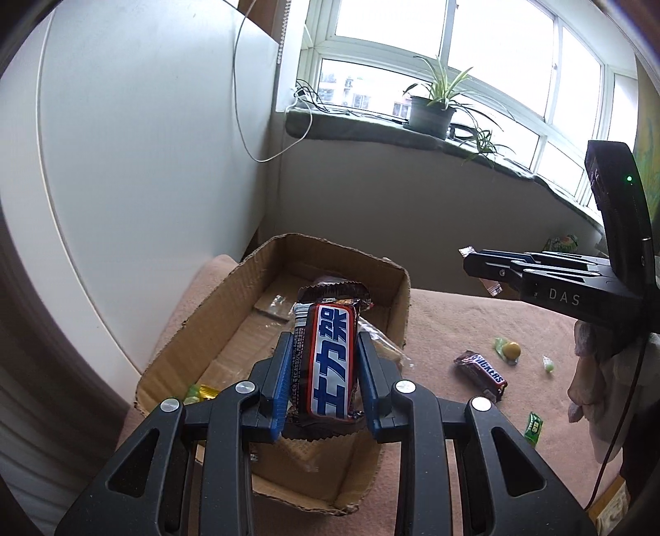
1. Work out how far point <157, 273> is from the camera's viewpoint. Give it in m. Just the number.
0.235
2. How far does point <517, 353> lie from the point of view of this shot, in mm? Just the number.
261
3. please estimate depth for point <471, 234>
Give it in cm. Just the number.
75.5
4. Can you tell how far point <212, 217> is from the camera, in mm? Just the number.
369
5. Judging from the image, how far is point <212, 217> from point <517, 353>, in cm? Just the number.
49.5
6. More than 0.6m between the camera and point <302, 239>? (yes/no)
no
